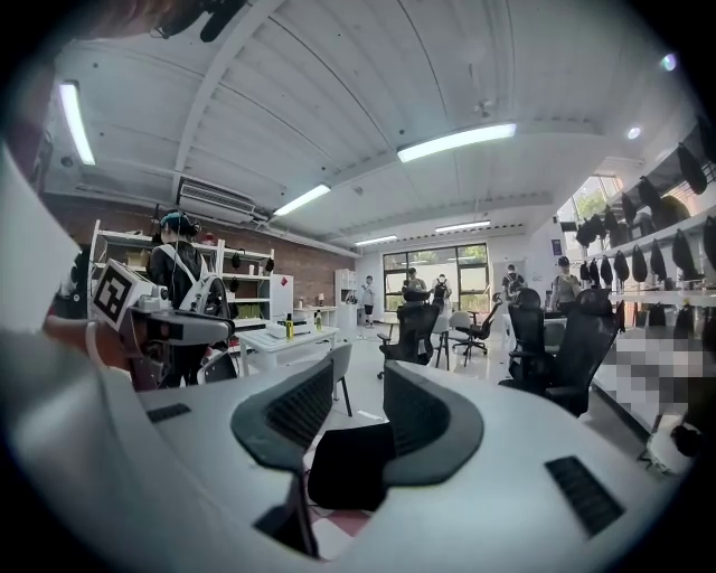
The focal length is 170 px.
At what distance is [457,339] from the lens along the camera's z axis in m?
2.19

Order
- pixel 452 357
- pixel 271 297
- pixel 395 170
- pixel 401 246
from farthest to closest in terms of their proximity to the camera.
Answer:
pixel 401 246, pixel 271 297, pixel 452 357, pixel 395 170

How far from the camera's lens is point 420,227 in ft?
13.59

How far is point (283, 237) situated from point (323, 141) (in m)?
2.63

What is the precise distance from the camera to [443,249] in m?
4.56

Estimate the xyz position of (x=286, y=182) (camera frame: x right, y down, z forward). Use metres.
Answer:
(-1.125, -1.540, 2.362)

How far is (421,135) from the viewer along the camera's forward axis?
1.50 metres

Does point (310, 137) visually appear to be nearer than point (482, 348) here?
Yes

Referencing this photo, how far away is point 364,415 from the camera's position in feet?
4.27

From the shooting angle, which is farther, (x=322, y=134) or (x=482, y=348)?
(x=482, y=348)

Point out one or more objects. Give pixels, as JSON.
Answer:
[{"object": "black bag", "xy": [346, 465]}]

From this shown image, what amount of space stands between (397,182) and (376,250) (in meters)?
2.91

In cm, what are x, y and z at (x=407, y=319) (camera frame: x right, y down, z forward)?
(49.5, 39.5, 159.2)

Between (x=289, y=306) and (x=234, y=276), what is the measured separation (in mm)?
1296

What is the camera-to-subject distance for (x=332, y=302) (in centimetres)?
540.0

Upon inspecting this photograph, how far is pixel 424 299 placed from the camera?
1650 millimetres

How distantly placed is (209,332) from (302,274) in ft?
14.86

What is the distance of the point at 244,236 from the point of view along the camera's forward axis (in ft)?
10.43
